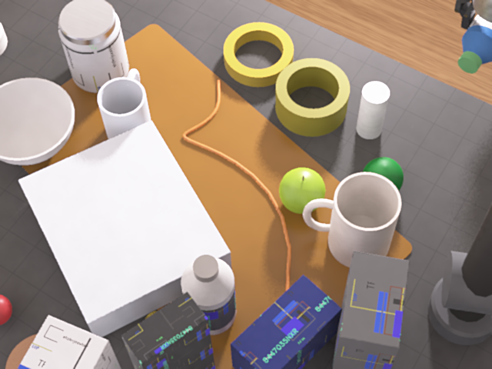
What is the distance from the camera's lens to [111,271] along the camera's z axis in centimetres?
107.6

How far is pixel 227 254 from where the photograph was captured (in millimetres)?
1089

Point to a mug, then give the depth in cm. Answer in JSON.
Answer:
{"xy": [362, 210], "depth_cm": 116.1}

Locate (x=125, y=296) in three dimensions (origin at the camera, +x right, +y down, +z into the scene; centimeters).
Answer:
(-14.9, 13.8, 105.8)

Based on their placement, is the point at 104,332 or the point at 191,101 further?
the point at 191,101

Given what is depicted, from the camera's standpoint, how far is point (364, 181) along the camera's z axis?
3.589 feet

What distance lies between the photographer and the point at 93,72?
1.240m

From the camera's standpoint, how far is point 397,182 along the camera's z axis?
3.788 feet

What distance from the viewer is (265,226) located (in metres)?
1.171

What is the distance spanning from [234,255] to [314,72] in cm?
30.6

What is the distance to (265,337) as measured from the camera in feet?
3.299

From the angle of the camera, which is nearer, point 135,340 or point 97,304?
point 135,340

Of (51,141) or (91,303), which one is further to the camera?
(51,141)

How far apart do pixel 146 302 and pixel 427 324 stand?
359 millimetres

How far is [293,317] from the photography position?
101.7 cm

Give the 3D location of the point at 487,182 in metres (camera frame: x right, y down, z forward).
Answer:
(0.338, -0.003, 1.203)

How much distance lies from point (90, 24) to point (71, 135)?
0.544ft

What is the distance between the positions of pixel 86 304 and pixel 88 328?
0.062 metres
